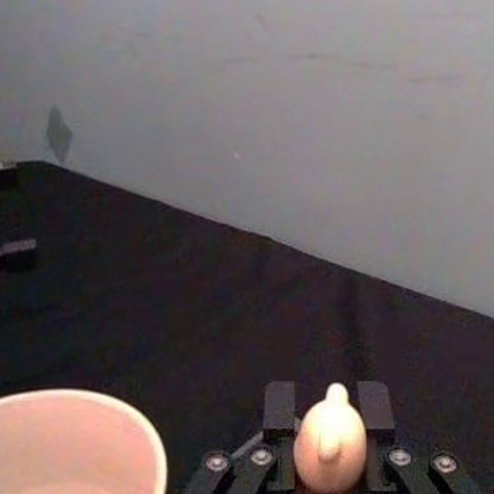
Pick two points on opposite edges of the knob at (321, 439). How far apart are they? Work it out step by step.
Physical size ≈ 1.6 cm
Opposite edges: (295, 439), (367, 439)
Apparent size = 367 − 295 = 72 px
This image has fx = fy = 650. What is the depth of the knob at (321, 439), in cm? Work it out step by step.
Depth = focal length × physical size / apparent size = 650 × 1.6 / 72 = 14.4 cm
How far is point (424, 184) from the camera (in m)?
0.486
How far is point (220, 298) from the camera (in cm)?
52.3
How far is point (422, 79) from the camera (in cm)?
45.8
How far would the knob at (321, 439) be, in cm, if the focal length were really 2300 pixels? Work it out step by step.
Depth = focal length × physical size / apparent size = 2300 × 1.6 / 72 = 51.1 cm
